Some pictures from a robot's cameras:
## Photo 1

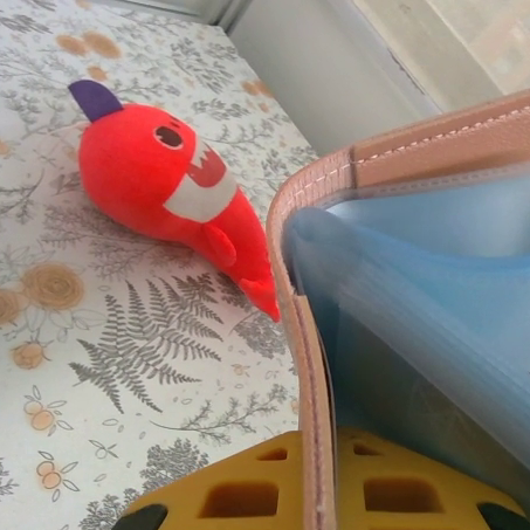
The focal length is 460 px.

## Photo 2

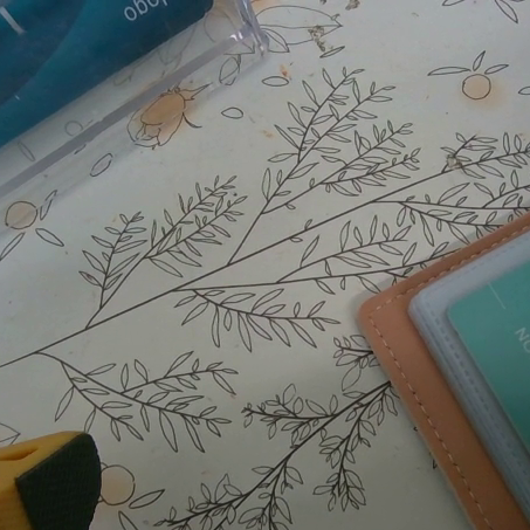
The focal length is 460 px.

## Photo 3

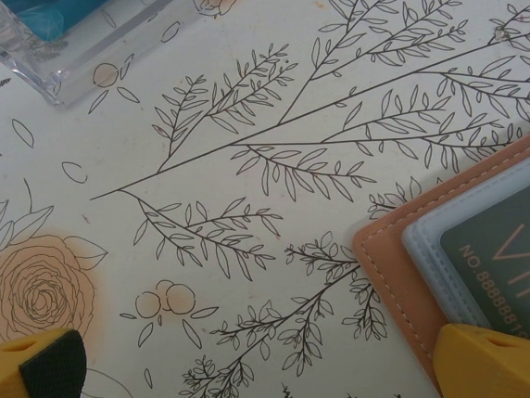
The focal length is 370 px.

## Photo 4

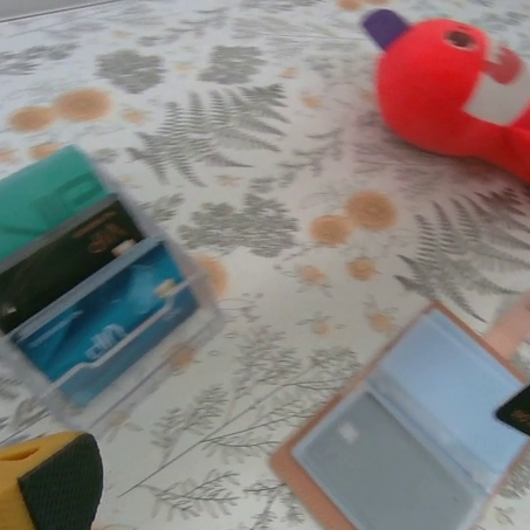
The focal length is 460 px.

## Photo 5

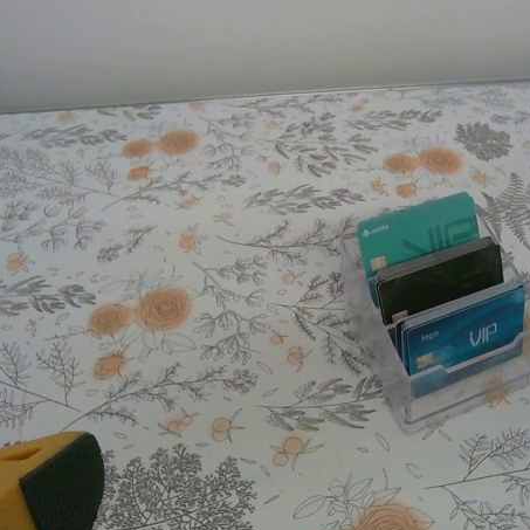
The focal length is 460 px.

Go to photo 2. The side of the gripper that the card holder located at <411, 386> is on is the right.
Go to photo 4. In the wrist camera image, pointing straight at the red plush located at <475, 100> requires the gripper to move up.
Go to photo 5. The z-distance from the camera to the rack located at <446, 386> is 29.4 cm.
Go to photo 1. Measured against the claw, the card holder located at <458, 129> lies right.
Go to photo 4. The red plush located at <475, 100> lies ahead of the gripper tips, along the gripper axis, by 28.6 cm.
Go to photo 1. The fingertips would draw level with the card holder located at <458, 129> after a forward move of 3.5 cm.
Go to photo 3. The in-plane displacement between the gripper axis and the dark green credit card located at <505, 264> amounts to 5.9 cm right and 2.2 cm up.
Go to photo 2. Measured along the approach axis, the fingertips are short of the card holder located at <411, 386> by 1.8 cm.
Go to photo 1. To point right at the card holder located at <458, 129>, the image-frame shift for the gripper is up.
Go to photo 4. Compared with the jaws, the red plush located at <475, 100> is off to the right.
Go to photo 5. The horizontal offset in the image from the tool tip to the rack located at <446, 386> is 8.2 cm right.
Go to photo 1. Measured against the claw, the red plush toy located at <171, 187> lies left.
